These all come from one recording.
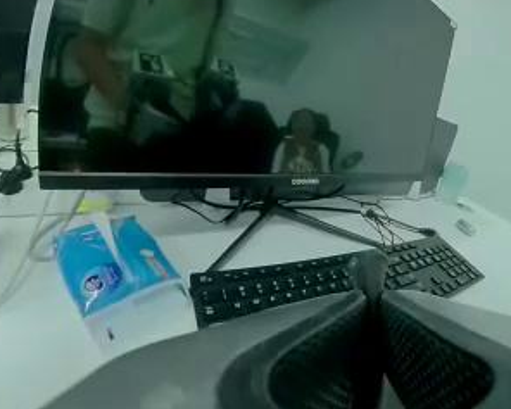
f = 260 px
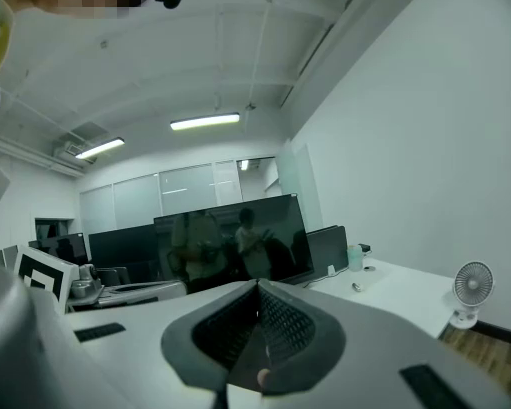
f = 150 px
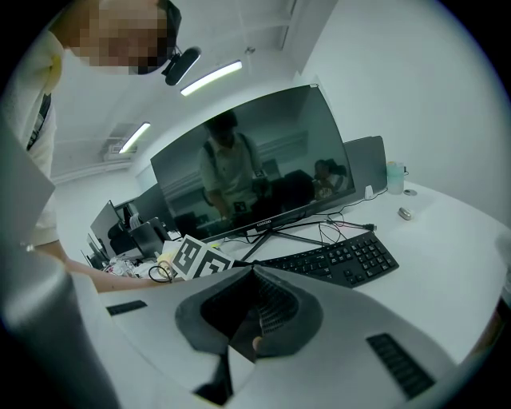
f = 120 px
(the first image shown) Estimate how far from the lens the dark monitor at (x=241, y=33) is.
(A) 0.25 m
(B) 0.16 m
(A) 0.25 m
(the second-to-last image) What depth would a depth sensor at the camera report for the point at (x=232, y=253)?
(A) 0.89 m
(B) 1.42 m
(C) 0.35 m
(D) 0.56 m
(D) 0.56 m
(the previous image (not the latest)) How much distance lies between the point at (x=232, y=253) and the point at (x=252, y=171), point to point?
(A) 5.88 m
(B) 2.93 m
(B) 2.93 m
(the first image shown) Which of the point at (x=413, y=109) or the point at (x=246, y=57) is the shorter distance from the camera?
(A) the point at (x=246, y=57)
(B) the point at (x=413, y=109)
(A) the point at (x=246, y=57)
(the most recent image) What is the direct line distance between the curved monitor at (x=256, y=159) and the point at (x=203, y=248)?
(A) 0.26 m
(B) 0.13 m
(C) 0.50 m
(A) 0.26 m
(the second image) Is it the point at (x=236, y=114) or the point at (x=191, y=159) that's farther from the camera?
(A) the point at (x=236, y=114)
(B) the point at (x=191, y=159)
(B) the point at (x=191, y=159)
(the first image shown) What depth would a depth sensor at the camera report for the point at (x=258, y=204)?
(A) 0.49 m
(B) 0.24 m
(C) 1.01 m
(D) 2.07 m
(A) 0.49 m
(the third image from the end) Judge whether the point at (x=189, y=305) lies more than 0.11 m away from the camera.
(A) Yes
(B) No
(A) Yes
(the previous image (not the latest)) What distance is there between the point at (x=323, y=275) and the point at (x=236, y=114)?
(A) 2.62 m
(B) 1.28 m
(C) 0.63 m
(A) 2.62 m
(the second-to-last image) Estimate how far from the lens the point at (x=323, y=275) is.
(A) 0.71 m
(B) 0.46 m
(A) 0.71 m
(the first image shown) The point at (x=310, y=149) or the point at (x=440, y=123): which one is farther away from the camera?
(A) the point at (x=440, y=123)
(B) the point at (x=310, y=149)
(A) the point at (x=440, y=123)
